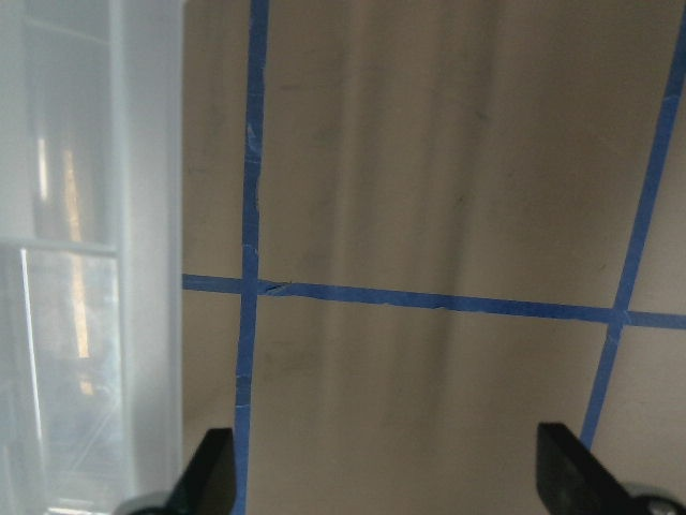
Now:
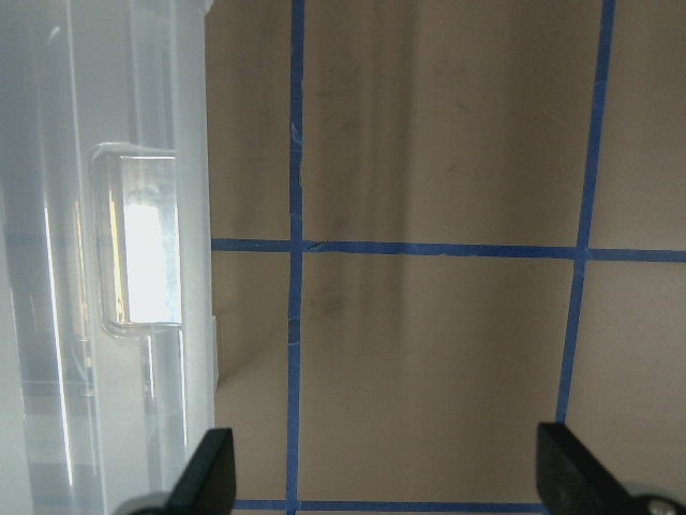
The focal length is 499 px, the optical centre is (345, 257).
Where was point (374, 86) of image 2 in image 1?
[364, 81]
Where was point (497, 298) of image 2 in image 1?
[505, 365]
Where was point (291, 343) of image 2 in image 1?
[238, 405]
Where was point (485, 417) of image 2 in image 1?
[475, 502]
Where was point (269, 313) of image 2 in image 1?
[211, 368]
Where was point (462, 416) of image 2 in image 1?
[448, 499]
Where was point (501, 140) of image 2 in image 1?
[530, 165]
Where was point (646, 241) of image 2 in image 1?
out of view
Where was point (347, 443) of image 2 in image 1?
out of view
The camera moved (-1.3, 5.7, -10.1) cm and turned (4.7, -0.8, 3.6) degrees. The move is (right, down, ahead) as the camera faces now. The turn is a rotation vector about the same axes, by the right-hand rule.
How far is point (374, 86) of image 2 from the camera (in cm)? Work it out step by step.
In image 1: (364, 81)
Lens distortion: small
Corrected for the turn = (364, 81) rotated by (-4.7, 0.8, -3.6) degrees = (361, 125)
Parallax in y = 125 − 86 = 39 px
Pixels from centre = 125 − 257 = -132 px
Depth = (focal length × move down − pixels from centre × move ahead) / parallax = (499 × 5.7 − (-132) × (-10.1)) / 39 = (2844.3 − 1333.2) / 39 = 1511.1 / 39 = 38.7 cm
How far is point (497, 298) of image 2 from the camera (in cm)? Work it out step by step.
In image 1: (505, 365)
Lens distortion: small
Corrected for the turn = (505, 365) rotated by (-4.7, 0.8, -3.6) degrees = (524, 398)
Parallax in y = 398 − 298 = 100 px
Pixels from centre = 398 − 257 = 141 px
Depth = (focal length × move down − pixels from centre × move ahead) / parallax = (499 × 5.7 − 141 × (-10.1)) / 100 = (2844.3 − (-1424.1)) / 100 = 4268.4 / 100 = 42.7 cm
